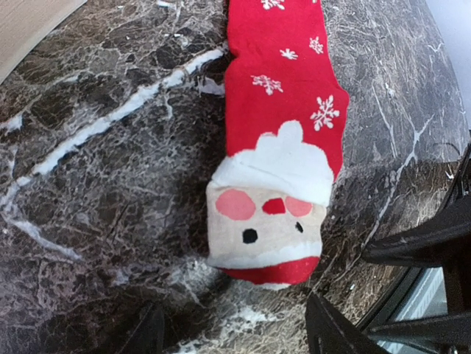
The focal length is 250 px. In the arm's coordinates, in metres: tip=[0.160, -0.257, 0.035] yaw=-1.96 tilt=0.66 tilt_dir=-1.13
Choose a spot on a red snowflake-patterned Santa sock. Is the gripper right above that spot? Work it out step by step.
Red snowflake-patterned Santa sock: at (268, 191)
Spot straight below the gripper: (207, 287)
Gap right in the image ≈ 0.024 m
Gap up in the image ≈ 0.048 m
Image right, in the arm's axes = (cos(yaw), sin(yaw)) = (cos(-1.96), sin(-1.96)) = (-0.379, -0.925)
Image up, in the arm's axes = (-sin(yaw), cos(yaw)) = (0.925, -0.379)
Move = gap right × image right + gap up × image up = 0.024 × (-0.379, -0.925) + 0.048 × (0.925, -0.379) = (0.035, -0.040) m
New position = tip + move = (0.160, -0.257) + (0.035, -0.040) = (0.195, -0.297) m
Distance to move = √(0.035² + (-0.040)²) = 0.053 m
Lined up (within 0.02 m)? 0.053 ≥ 0.02, so no
